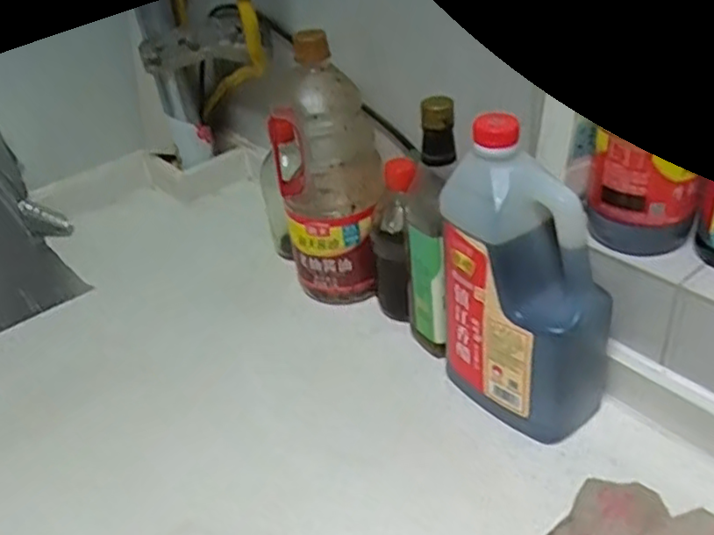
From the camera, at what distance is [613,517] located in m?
0.49

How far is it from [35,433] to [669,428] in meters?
0.64

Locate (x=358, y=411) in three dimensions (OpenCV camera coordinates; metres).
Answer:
(0.001, 0.131, 0.612)

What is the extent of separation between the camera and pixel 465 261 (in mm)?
549

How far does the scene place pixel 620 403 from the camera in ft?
1.99

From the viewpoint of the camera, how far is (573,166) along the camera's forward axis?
58.5cm

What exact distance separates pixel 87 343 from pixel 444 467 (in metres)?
0.51

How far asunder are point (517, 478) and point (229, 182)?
75.2 cm

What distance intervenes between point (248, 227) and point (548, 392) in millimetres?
764

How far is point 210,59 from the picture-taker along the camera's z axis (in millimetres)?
1126

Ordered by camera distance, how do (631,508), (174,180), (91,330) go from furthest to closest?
(174,180) > (91,330) > (631,508)

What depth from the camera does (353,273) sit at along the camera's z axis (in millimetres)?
749

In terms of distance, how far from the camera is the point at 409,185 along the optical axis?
0.64 meters

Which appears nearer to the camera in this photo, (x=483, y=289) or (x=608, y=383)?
(x=483, y=289)

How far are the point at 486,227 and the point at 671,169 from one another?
0.482 feet

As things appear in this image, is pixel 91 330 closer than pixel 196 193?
Yes

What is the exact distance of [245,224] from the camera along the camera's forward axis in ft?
3.95

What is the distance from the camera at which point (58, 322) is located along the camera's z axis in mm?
851

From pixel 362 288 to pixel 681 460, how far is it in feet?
1.18

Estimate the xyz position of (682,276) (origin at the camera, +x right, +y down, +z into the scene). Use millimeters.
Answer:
(258, 7, 535)

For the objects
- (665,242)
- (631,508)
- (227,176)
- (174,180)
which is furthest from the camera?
(227,176)

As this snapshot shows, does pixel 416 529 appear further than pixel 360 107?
No

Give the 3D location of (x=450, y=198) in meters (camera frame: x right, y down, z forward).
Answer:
(0.074, -0.055, 0.536)
